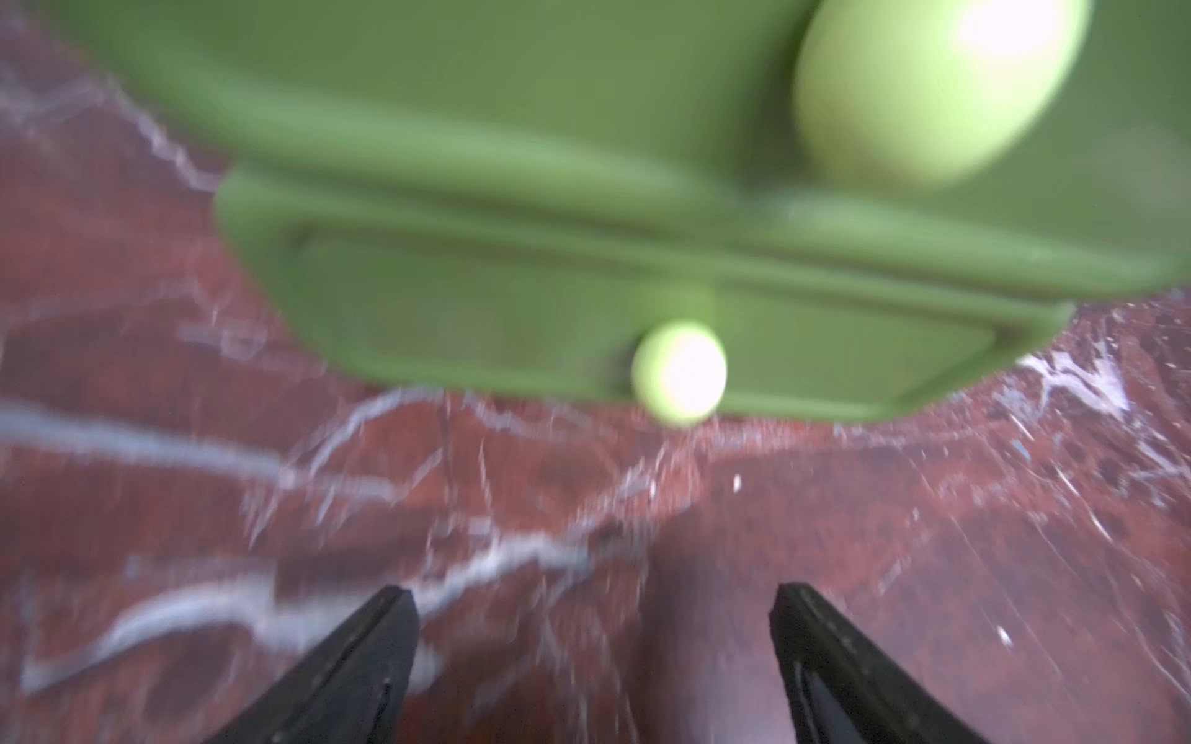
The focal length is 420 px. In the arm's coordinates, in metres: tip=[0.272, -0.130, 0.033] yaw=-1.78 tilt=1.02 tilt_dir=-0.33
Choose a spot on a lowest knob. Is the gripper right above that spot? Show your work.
Lowest knob: pixel (680, 372)
Where the gripper would land: (576, 611)
Error right in the picture ≈ 0.014 m
Error up in the picture ≈ 0.042 m
Picture right, in the arm's axes = (cos(yaw), sin(yaw)) = (cos(-1.78), sin(-1.78)) = (-0.208, -0.978)
Picture up, in the arm's axes = (-sin(yaw), cos(yaw)) = (0.978, -0.208)
Move = error right * picture right + error up * picture up = 0.014 * (-0.208, -0.978) + 0.042 * (0.978, -0.208) = (0.038, -0.022) m
Goal = tip + move = (0.272, -0.130) + (0.038, -0.022) = (0.310, -0.152) m
Distance to move = sqrt(0.038^2 + (-0.022)^2) = 0.044 m
Lined up (within 0.02 m)? 0.044 >= 0.02, so no
